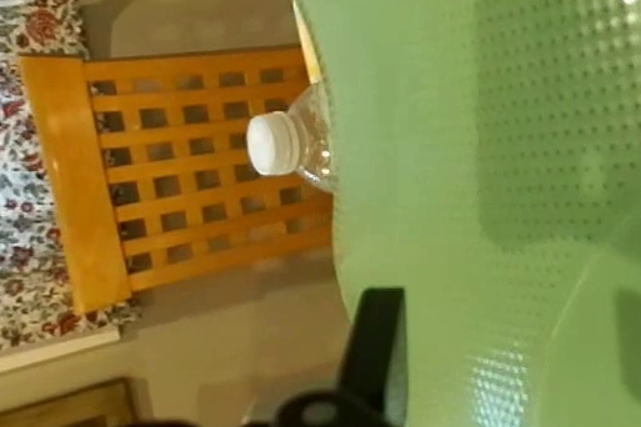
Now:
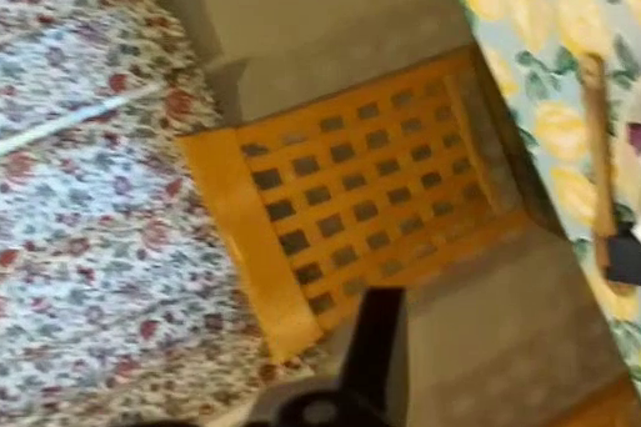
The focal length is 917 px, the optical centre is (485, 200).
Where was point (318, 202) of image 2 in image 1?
[159, 159]
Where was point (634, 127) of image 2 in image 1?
hidden
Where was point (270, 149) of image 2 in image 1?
[118, 92]
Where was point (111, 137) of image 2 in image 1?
out of view
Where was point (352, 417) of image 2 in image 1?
on the gripper
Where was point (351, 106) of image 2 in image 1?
[214, 70]
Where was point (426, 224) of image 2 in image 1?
[270, 208]
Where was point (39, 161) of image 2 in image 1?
out of view
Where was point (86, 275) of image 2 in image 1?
out of view
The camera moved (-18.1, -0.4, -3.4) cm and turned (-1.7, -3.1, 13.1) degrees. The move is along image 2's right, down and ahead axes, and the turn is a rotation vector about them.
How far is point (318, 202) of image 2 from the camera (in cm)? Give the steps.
In image 1: (159, 159)
Lens distortion: small
With the camera's turn undone = (159, 159) rotated by (1.7, 3.1, -13.1) degrees = (209, 201)
Disparity in x = 209 - 318 = -109 px
Pixels from centre = 209 - 485 = -276 px
Depth = (focal length * move right - pixels from centre * move ahead) / disparity = (917 * (-18.1) - (-276) * (-3.4)) / (-109) = (-16597.7 - 938.4) / (-109) = -17536.1 / (-109) = 160.9 cm
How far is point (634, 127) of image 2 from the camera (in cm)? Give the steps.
In image 1: hidden, so can't triangulate
Estimated depth ~ 77.3 cm
